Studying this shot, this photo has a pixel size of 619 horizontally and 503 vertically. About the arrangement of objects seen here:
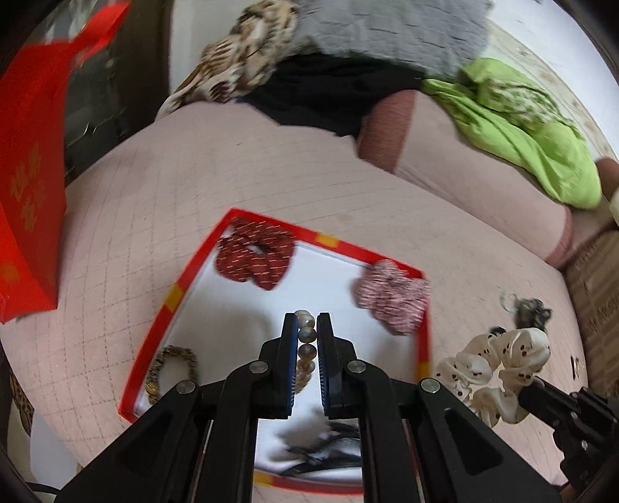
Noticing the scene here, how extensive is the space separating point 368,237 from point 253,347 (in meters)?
0.230

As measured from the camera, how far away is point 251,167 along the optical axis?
395 millimetres

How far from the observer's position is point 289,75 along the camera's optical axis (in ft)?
1.627

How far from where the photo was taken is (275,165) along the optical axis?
0.410 metres

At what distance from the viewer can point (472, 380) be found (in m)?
0.115

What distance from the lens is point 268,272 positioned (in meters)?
0.239

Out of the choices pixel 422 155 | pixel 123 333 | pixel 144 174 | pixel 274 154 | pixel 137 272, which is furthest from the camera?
pixel 422 155

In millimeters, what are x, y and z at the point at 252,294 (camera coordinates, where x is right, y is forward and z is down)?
(-58, 242, 37)

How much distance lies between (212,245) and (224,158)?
23.0 cm

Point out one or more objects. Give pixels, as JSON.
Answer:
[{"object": "bead bracelet", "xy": [306, 348]}]

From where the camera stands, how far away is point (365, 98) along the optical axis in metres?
0.478

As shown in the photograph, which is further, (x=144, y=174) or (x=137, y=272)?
(x=144, y=174)

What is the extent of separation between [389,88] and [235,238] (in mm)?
533

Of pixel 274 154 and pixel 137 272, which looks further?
pixel 274 154

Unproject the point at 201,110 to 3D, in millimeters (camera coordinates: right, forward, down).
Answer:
(-291, 514, -406)

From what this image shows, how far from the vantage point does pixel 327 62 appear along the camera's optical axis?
46.4 centimetres

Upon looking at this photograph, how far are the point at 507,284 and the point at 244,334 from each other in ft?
1.626

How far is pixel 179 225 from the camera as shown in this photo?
0.939 feet
